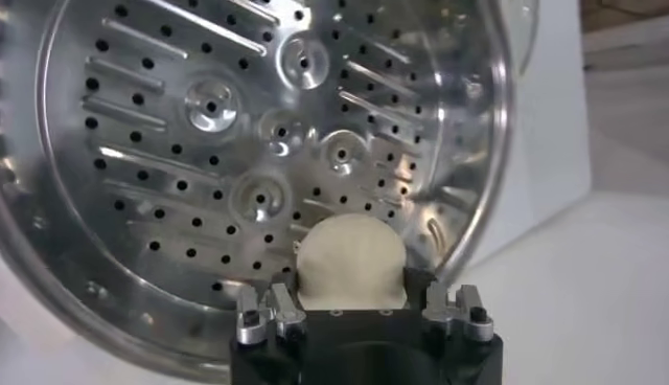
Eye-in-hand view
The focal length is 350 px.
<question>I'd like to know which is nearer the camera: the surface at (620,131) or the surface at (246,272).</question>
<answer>The surface at (246,272).</answer>
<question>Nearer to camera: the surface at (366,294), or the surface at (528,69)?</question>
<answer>The surface at (366,294).</answer>
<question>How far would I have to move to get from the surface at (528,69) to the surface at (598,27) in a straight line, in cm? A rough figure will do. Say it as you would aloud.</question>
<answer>Ninety-five centimetres.</answer>
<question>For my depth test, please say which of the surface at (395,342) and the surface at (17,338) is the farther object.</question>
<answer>The surface at (17,338).</answer>
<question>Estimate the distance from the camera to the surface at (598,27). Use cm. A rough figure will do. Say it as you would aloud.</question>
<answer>One hundred fifteen centimetres.</answer>
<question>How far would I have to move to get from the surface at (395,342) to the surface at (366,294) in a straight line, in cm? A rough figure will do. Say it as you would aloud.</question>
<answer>Eight centimetres.</answer>
